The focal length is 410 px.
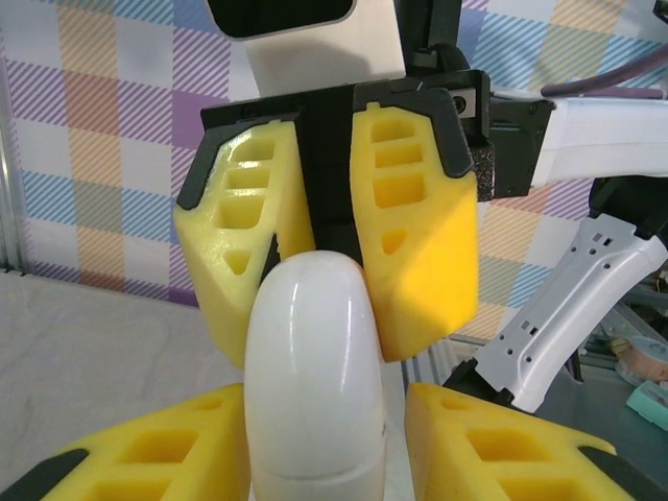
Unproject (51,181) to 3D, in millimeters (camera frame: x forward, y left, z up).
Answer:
(710, 483, 124)

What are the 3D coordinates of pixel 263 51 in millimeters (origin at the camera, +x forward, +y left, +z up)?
(130, 20, 64)

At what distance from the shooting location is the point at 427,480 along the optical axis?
0.243ft

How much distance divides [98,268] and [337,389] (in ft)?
2.730

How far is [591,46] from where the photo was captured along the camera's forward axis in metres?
0.567

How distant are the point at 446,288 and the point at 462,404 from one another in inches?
0.87

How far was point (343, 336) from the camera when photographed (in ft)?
0.215

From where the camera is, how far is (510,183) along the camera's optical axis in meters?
0.227

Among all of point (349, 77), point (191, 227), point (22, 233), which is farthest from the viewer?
point (22, 233)

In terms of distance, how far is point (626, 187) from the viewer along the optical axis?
0.364m

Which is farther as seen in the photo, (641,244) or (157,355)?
(157,355)

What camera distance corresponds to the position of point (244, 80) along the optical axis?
0.624 metres

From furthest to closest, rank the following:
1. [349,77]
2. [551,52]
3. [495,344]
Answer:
[551,52], [495,344], [349,77]

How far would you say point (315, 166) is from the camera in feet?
0.446

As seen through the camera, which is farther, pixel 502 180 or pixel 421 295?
pixel 502 180

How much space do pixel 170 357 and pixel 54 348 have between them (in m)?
0.154

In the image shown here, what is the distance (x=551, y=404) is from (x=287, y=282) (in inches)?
27.08

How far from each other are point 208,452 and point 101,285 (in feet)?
2.744

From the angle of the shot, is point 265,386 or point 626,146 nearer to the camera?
point 265,386

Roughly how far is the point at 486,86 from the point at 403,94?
1.55 inches

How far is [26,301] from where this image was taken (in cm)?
63.8

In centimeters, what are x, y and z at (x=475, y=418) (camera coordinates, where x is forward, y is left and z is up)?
(7.1, -2.6, -2.9)

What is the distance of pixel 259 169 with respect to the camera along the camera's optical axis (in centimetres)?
9.7
